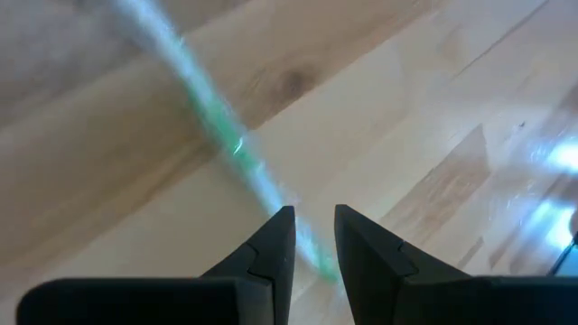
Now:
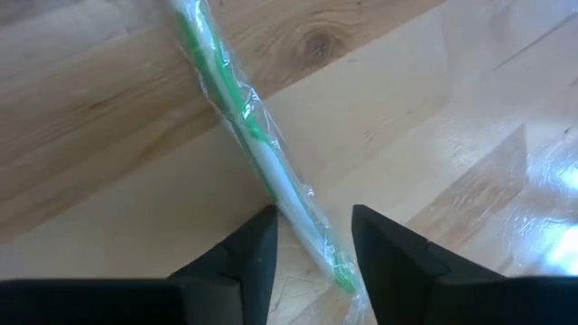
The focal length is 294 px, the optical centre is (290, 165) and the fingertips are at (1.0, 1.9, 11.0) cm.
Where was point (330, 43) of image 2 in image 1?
[302, 79]
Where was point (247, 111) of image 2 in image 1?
[240, 142]
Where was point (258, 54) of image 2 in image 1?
[245, 95]
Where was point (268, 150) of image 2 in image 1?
[259, 173]
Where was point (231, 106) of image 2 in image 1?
[226, 138]
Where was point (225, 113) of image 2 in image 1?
[220, 146]
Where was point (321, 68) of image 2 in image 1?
[297, 99]
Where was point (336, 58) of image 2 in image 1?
[308, 90]
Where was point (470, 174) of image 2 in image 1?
[436, 171]
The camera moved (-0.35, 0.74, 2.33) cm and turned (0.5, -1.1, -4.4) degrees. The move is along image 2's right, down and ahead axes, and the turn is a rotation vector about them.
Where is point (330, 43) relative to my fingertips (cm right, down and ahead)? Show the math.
Match in image 1: (302, 79)
Lens distortion: small
Without the rotation = (302, 79) rotated by (-0.5, 1.1, 4.4) degrees = (314, 83)
Shift in y = 83 - 43 = 40 px
Pixels from centre = 83 - 165 = -82 px
Depth = (focal length × move down - pixels from centre × move ahead) / shift = (294 × 0.74 - (-82) × 2.33) / 40 = (217.56 - (-191.06)) / 40 = 408.62 / 40 = 10.2 cm
Right of the camera = (x - centre x) × depth / focal length = (330 - 290) × 10.2 / 294 = 1.4 cm
Down from the camera = (y - centre y) × depth / focal length = (43 - 165) × 10.2 / 294 = -4.2 cm
From the fingertips = (right, down, depth) - fingertips = (1.4, -4.2, 10.2) - (1.0, 1.9, 11.0) = (0.4, -6.1, -0.8) cm
Between the fingers? no
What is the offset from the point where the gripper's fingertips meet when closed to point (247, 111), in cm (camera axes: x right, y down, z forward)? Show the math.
Match in image 1: (240, 142)
Lens distortion: small
Without the rotation = (240, 142) rotated by (-0.5, 1.1, 4.4) degrees = (248, 141)
Shift in y = 141 - 111 = 30 px
Pixels from centre = 141 - 165 = -24 px
Depth = (focal length × move down - pixels from centre × move ahead) / shift = (294 × 0.74 - (-24) × 2.33) / 30 = (217.56 - (-55.92)) / 30 = 273.48 / 30 = 9.1 cm
Right of the camera = (x - centre x) × depth / focal length = (247 - 290) × 9.1 / 294 = -1.3 cm
Down from the camera = (y - centre y) × depth / focal length = (111 - 165) × 9.1 / 294 = -1.7 cm
From the fingertips = (right, down, depth) - fingertips = (-1.3, -1.7, 9.1) - (1.0, 1.9, 11.0) = (-2.3, -3.6, -1.9) cm
Between the fingers? no
